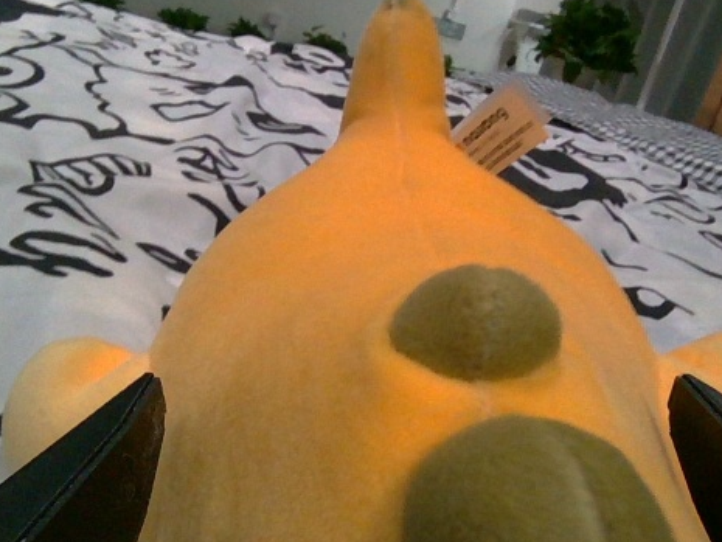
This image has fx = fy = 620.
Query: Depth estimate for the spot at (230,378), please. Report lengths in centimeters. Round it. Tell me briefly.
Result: Its depth is about 11 centimeters.
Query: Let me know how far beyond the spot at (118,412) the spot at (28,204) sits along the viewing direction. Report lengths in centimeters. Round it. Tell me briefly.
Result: 21 centimeters behind.
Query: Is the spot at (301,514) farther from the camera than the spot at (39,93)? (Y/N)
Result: N
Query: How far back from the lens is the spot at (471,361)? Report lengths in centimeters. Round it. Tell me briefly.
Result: I'd estimate 8 centimeters.
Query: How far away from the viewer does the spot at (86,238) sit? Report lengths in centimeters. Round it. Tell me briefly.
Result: About 28 centimeters.
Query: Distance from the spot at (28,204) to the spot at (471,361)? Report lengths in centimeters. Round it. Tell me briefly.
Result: Around 28 centimeters, point to point.
